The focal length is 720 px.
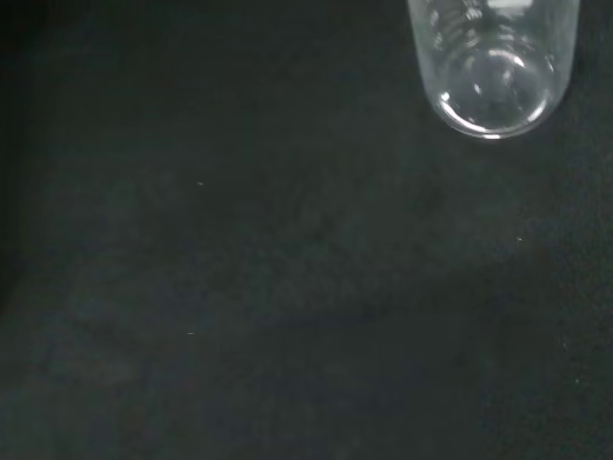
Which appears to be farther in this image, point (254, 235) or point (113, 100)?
point (113, 100)

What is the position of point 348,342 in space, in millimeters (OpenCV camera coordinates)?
(13, 36, 227)

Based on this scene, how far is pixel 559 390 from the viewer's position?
0.205m

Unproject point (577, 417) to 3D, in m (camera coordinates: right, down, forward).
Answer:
(0.076, 0.052, 0.201)

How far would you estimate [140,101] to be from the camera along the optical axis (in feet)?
0.955

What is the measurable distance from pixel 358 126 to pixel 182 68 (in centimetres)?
8.1

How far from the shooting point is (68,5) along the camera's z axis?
32.5 centimetres

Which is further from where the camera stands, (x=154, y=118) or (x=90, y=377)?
(x=154, y=118)

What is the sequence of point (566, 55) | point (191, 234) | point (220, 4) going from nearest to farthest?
point (566, 55)
point (191, 234)
point (220, 4)

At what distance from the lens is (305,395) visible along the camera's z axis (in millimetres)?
224

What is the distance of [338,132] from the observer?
26.1 centimetres

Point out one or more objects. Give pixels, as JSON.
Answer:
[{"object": "beaker", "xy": [491, 38]}]

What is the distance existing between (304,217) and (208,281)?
0.040 m

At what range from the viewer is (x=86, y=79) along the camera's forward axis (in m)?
0.304

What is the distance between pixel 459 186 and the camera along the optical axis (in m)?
0.239

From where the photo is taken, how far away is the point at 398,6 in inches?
10.92

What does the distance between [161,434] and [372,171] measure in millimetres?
111

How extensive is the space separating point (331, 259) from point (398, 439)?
0.062 metres
